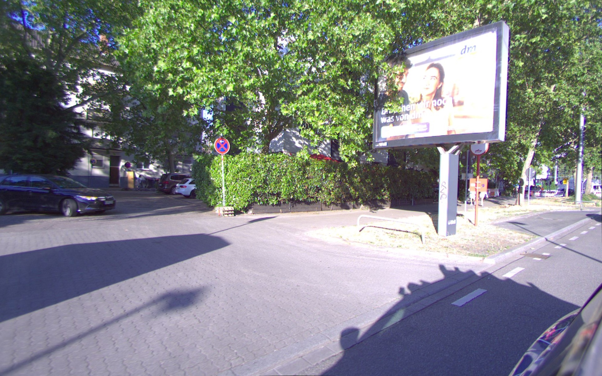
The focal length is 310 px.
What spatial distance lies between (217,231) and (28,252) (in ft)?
12.6

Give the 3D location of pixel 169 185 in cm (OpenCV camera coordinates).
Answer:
(-1007, 7, 2450)

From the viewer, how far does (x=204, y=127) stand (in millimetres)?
14963

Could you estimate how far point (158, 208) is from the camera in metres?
14.4

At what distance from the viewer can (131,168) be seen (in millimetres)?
34563

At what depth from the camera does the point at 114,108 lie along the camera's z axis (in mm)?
23707

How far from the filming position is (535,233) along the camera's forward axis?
30.1 feet

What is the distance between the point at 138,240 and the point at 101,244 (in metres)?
0.69

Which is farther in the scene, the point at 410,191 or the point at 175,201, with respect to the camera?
the point at 410,191

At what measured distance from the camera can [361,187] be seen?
1615cm

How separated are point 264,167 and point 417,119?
18.7 ft

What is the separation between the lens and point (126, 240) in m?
6.77

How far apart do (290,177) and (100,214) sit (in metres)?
7.43

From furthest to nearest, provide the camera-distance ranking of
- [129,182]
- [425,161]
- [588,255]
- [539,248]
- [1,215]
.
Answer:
[129,182], [425,161], [1,215], [539,248], [588,255]

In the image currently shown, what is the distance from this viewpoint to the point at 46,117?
18369mm

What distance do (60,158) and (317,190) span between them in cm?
1456

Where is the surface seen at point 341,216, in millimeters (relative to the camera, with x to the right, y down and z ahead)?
(1824, 1248, 12719)

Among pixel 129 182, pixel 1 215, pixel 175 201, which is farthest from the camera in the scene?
pixel 129 182

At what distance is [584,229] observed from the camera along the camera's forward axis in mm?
10895

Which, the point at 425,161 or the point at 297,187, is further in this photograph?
the point at 425,161

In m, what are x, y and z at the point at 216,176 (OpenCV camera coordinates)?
(-3.27, -0.32, 12.63)

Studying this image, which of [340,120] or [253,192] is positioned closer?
[340,120]

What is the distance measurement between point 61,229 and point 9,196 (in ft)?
17.8
